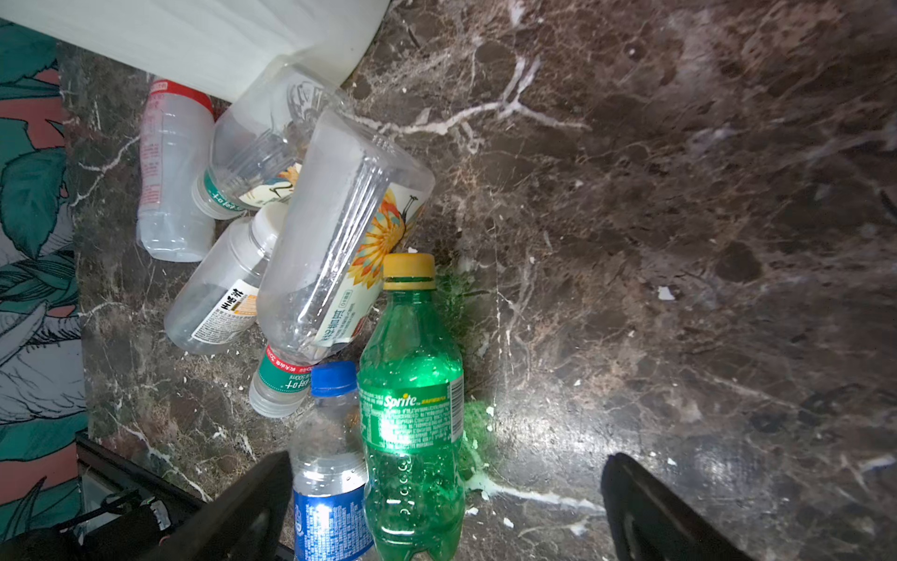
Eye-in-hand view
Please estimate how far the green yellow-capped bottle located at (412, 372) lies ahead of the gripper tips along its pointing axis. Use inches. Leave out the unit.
2.6
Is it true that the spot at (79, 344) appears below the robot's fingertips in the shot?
no
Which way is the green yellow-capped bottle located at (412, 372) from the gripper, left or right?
left
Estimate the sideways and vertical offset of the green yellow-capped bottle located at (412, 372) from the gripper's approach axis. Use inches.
0.7 to the left / 0.8 down
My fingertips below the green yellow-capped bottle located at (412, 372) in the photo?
yes
